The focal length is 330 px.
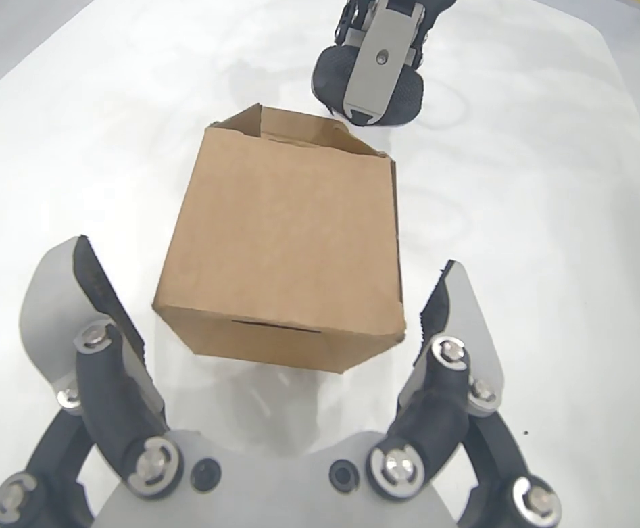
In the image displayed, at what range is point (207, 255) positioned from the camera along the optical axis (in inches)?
3.80

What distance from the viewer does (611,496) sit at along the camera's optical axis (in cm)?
17.8

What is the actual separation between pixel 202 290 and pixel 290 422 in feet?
0.326

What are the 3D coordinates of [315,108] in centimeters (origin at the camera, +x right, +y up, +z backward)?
(-0.3, 12.9, -26.3)

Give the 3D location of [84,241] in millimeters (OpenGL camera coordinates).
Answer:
(-72, 7, -90)

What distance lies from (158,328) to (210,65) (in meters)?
0.232

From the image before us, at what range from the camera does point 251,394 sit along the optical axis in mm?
161

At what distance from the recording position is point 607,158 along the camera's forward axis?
31.1 centimetres

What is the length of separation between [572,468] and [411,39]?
0.232m

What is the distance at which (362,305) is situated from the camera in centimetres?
10.3

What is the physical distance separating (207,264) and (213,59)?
0.851 ft

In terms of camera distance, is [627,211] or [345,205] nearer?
[345,205]

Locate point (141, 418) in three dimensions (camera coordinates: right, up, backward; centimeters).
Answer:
(-3.7, -3.3, -6.5)

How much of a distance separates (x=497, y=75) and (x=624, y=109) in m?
0.154

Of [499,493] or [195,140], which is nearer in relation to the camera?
[499,493]

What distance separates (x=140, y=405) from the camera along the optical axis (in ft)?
0.221

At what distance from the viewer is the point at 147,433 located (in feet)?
0.208

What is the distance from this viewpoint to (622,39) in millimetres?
1762

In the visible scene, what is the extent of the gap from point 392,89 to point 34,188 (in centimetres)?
22.3

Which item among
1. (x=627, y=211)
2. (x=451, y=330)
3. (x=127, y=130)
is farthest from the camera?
(x=627, y=211)

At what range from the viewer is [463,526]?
7.0 cm

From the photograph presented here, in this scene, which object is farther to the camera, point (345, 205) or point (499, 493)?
point (345, 205)

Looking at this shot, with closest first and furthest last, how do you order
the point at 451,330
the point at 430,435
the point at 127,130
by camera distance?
1. the point at 430,435
2. the point at 451,330
3. the point at 127,130
